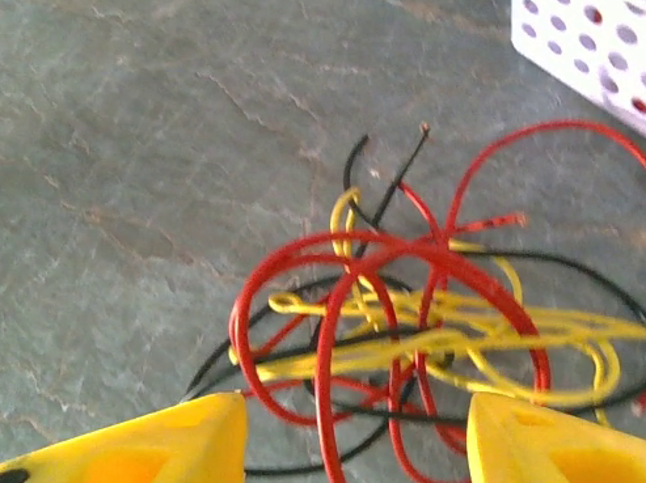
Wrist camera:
The lateral move that lines the hand up with the white basket at pixel (x=623, y=35) is 96 millimetres to the right.
Relative to the camera, the white basket at pixel (x=623, y=35) sits at a depth of 184 millimetres.
According to the wrist camera, the white basket at pixel (x=623, y=35) sits relative to the claw's center line at 54 millimetres up.
